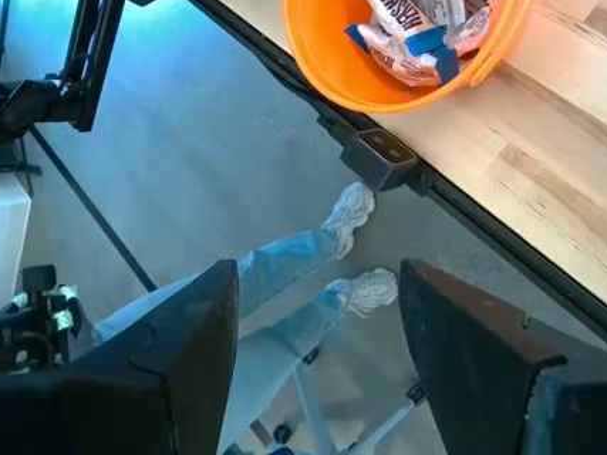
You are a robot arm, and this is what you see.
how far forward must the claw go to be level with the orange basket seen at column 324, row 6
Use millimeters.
262
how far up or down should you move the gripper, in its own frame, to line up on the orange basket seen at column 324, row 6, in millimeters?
69 up
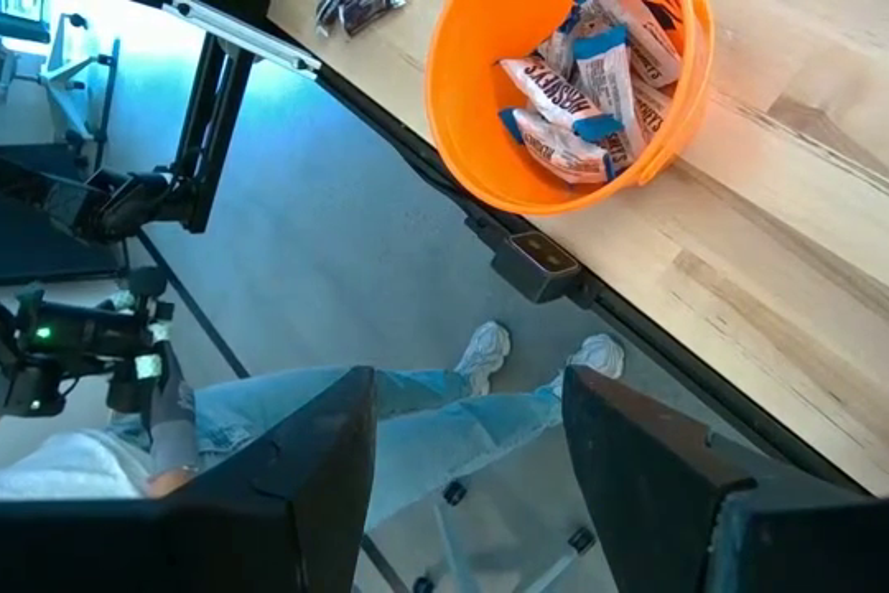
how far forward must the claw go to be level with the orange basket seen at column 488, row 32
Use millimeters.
264
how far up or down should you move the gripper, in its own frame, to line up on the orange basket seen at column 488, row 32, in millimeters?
93 up
